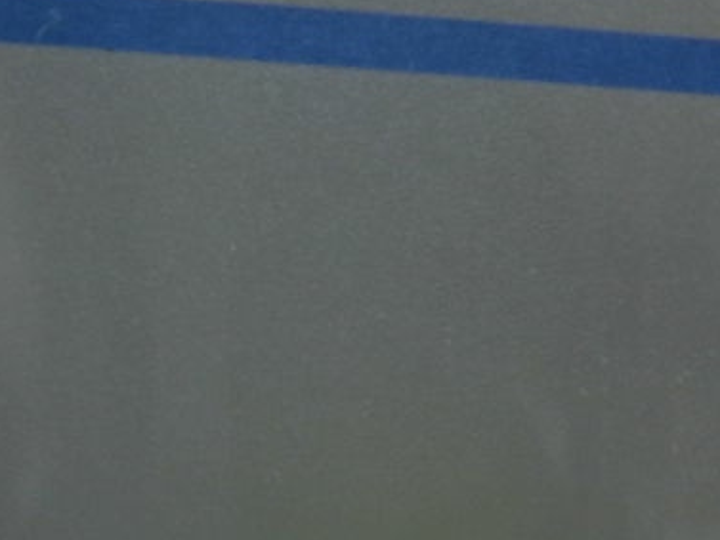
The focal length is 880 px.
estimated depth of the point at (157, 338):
16.4 centimetres
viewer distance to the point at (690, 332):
17.2 centimetres
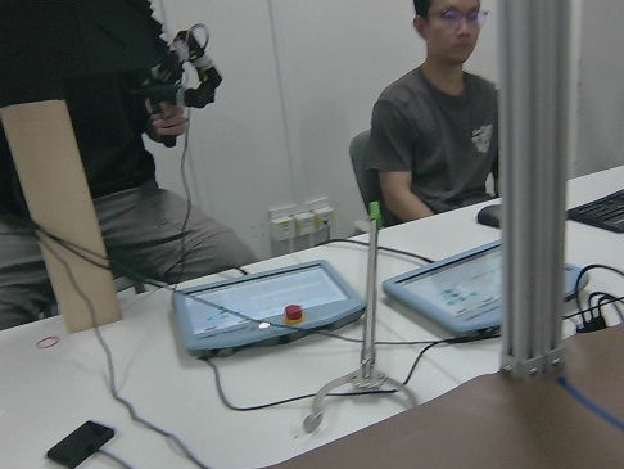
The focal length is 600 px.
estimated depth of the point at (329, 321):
94.3 centimetres
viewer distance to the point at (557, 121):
53.8 centimetres
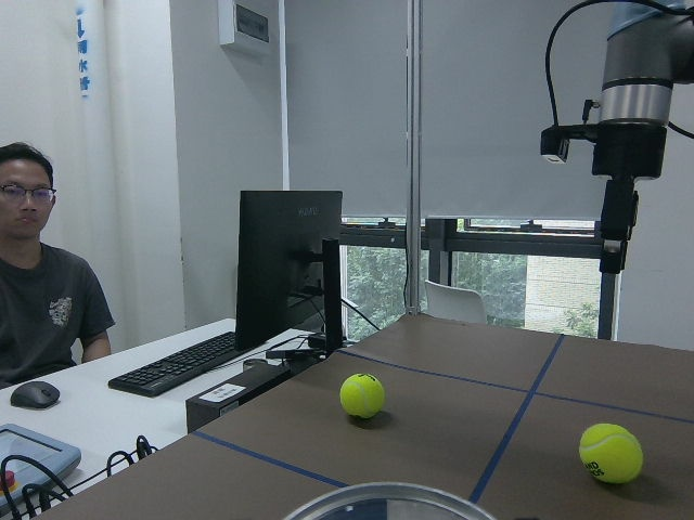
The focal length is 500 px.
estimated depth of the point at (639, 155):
54.8 centimetres
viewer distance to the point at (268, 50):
269.3 centimetres
